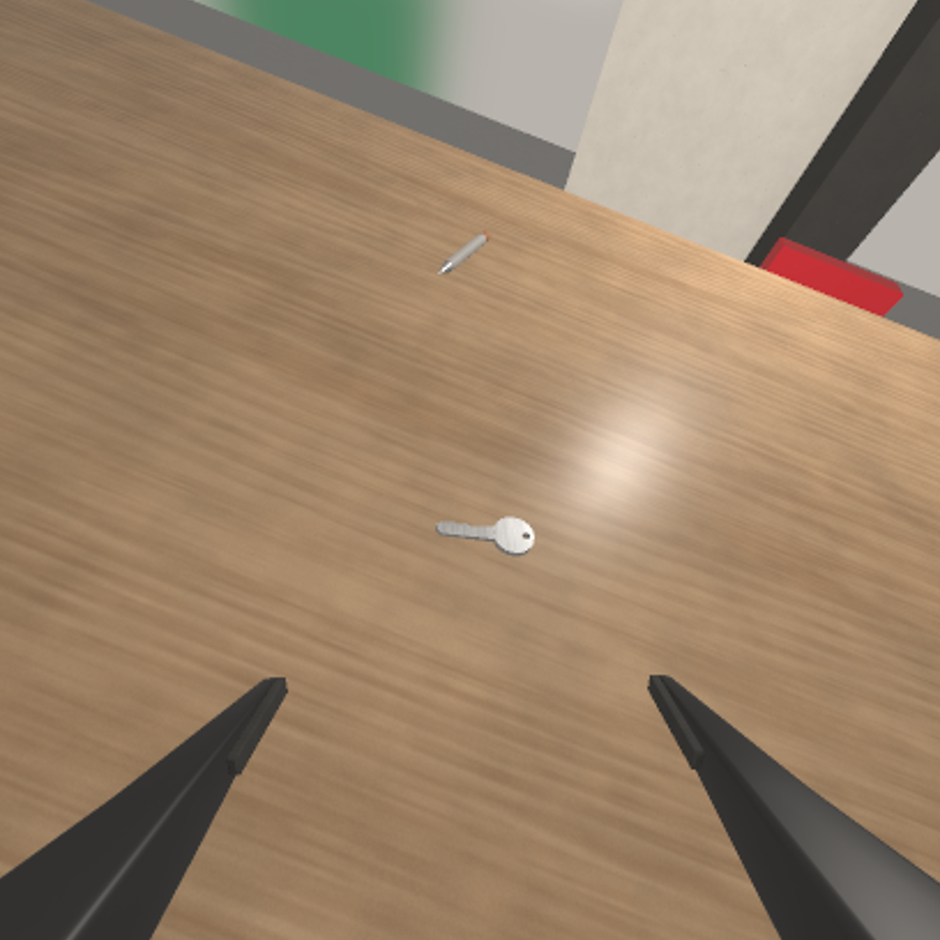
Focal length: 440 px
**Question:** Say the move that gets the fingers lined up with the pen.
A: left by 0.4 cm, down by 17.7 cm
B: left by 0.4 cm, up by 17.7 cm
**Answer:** B: left by 0.4 cm, up by 17.7 cm

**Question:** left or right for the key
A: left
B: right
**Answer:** B: right

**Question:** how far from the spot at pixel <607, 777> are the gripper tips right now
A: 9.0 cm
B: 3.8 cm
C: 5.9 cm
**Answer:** A: 9.0 cm

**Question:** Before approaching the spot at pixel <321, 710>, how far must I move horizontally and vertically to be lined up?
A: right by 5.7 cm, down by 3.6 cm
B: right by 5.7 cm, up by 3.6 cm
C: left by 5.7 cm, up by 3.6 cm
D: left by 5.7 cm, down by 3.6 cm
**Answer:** D: left by 5.7 cm, down by 3.6 cm

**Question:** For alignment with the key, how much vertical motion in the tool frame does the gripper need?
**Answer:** Up by 0.6 cm.

